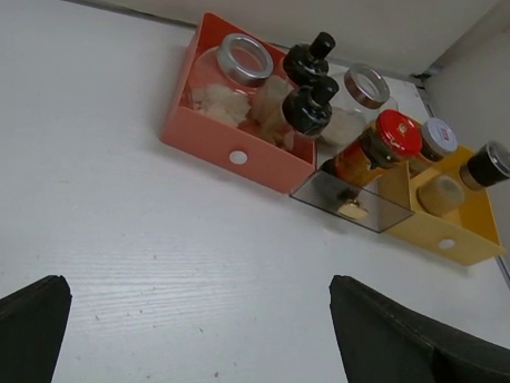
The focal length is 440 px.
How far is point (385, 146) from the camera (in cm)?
50.6
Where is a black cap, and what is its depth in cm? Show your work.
Location: (322, 46)
Edges: (314, 56), (330, 35)
Size in pixels = √((330 − 314)² + (56 − 35)²) = 26 px
Actual size ≈ 3.0 cm
Distance from the camera = focal length × actual size / size in pixels = 440 × 3.0 / 26 = 50.8 cm
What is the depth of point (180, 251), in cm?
47.4
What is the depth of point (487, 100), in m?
0.834
